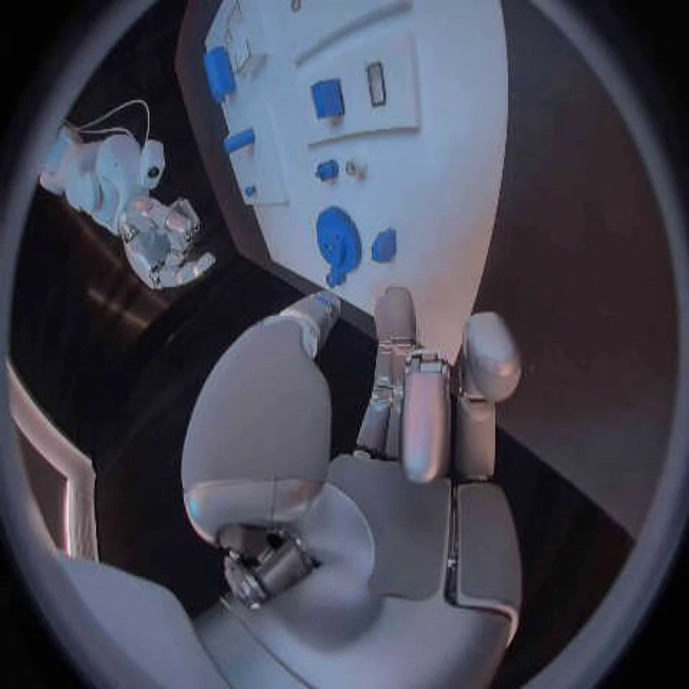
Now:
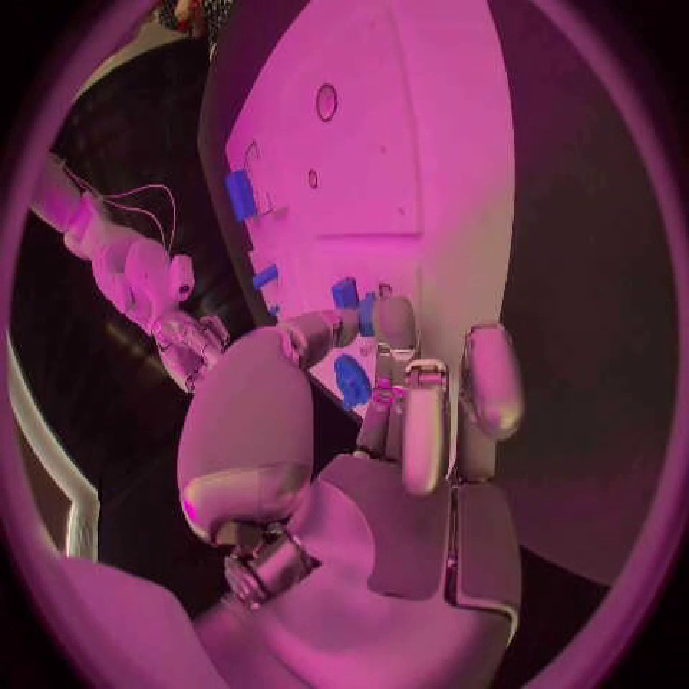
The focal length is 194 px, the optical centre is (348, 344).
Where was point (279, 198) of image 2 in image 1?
[258, 44]
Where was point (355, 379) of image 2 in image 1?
[340, 228]
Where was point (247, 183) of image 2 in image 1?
[225, 57]
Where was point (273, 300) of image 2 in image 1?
[249, 183]
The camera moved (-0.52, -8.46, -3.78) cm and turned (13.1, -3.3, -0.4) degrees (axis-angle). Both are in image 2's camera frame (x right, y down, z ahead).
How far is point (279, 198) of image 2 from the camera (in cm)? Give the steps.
Match in image 1: (258, 44)
Lens distortion: too large to triangulate
Estimated depth ≈ 18.2 cm
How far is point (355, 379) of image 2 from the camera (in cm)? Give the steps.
Match in image 1: (340, 228)
Lens distortion: too large to triangulate
Estimated depth ≈ 23.6 cm
